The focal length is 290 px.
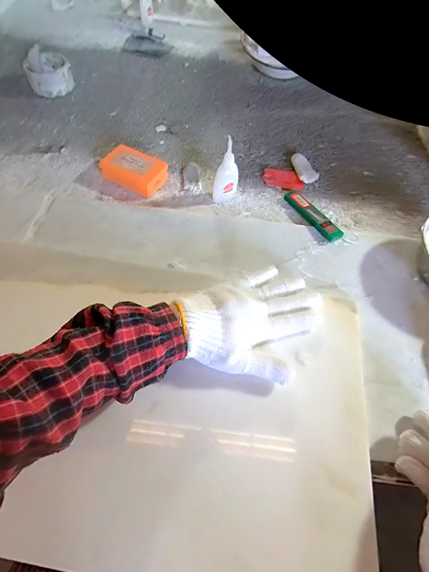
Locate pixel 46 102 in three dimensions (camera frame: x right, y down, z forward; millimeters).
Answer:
(-328, -357, 557)

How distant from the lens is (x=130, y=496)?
0.954 ft

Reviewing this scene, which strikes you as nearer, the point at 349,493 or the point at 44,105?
the point at 349,493

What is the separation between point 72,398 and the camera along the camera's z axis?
0.673ft

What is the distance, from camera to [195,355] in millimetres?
299

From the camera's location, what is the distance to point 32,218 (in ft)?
1.37

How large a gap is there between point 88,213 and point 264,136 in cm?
36.4

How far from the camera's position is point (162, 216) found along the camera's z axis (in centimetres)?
44.2

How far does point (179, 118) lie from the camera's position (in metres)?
0.58

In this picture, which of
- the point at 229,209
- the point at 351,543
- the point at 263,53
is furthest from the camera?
the point at 263,53

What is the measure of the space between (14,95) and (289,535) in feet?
2.68

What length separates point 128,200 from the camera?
459 millimetres

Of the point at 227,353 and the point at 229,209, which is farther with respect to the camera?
the point at 229,209

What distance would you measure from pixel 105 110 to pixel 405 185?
0.57m

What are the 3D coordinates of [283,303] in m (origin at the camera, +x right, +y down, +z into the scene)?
(0.082, 0.021, 0.350)

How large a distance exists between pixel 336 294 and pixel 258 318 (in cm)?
13.1

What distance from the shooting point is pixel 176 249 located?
412 mm

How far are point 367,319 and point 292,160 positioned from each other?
1.013ft

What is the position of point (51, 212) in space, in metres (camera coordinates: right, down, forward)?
(-0.246, -0.111, 0.435)

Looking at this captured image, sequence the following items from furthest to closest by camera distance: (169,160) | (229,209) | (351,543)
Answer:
1. (169,160)
2. (229,209)
3. (351,543)

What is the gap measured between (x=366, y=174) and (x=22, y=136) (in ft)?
2.03

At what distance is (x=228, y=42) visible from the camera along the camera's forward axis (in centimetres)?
72.0

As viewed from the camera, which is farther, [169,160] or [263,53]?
[263,53]
